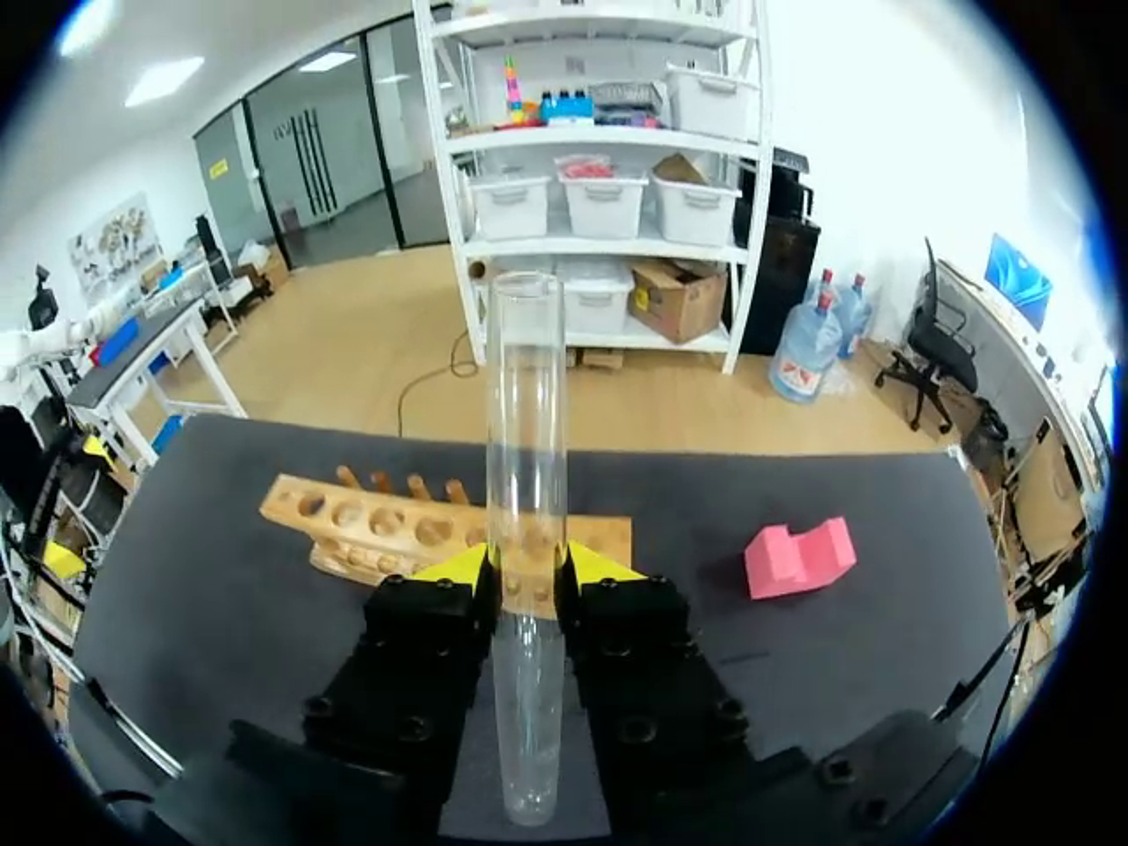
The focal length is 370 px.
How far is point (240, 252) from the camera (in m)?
2.999
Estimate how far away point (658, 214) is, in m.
1.176
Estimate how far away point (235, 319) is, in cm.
259.6
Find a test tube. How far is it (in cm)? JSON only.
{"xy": [526, 462], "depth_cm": 10.1}
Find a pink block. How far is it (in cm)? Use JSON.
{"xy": [785, 563], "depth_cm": 19.7}
